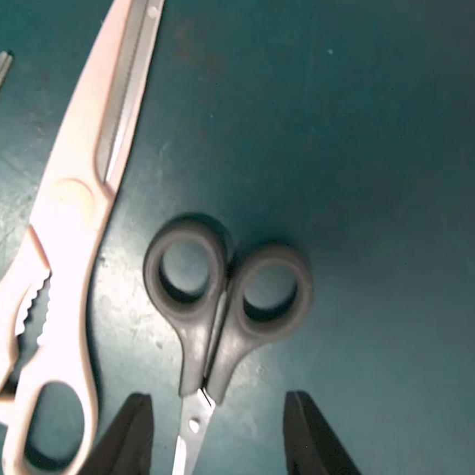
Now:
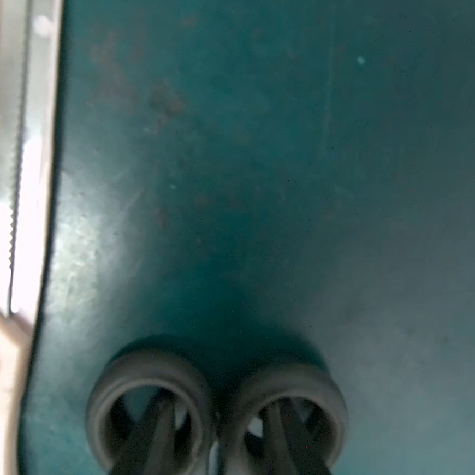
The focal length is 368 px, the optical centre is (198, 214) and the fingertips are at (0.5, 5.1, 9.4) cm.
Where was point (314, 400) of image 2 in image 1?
[291, 264]
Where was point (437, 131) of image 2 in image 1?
[377, 99]
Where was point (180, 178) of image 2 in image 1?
[217, 111]
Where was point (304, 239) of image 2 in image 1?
[290, 160]
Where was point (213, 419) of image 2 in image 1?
[223, 273]
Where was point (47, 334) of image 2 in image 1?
[122, 205]
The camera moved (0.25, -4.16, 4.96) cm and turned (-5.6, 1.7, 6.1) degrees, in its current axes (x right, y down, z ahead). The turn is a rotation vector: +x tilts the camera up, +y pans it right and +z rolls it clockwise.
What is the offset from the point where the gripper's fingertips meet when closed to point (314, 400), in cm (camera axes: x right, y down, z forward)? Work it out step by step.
Same point in image 1: (291, 264)
Lens distortion: small
Without the rotation = (291, 264) rotated by (5.6, -1.7, -6.1) degrees = (282, 218)
Shift in y = 218 − 400 = -182 px
Pixels from centre = 218 − 214 = 4 px
Depth = (focal length × move down − pixels from centre × move ahead) ÷ shift = (368 × (-4.16) − 4 × 4.96) ÷ (-182) = (-1530.88 − 19.84) ÷ (-182) = -1550.72 ÷ (-182) = 8.5 cm
Right of the camera ≈ 2.7 cm
Down from the camera ≈ 4.0 cm
Offset = (right, down, depth) − fingertips = (2.7, 4.0, 8.5) − (0.5, 5.1, 9.4) = (2.2, -1.1, -0.9) cm
If I closed now, would that point be between the fingertips? maybe
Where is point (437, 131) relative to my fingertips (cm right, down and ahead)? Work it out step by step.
Same point in image 1: (377, 99)
Lens distortion: small
Without the rotation = (377, 99) rotated by (5.6, -1.7, -6.1) degrees = (355, 42)
Shift in y = 42 − 131 = -89 px
Pixels from centre = 42 − 214 = -172 px
Depth = (focal length × move down − pixels from centre × move ahead) ÷ shift = (368 × (-4.16) − (-172) × 4.96) ÷ (-89) = (-1530.88 − (-853.12)) ÷ (-89) = -677.76 ÷ (-89) = 7.6 cm
Right of the camera = (x − centre x) × depth ÷ focal length = (437 − 198) × 7.6 ÷ 368 = 4.9 cm
Down from the camera = (y − centre y) × depth ÷ focal length = (131 − 214) × 7.6 ÷ 368 = -1.7 cm
Offset = (right, down, depth) − fingertips = (4.9, -1.7, 7.6) − (0.5, 5.1, 9.4) = (4.4, -6.8, -1.8) cm
If I closed now, would that point be between the fingertips? no
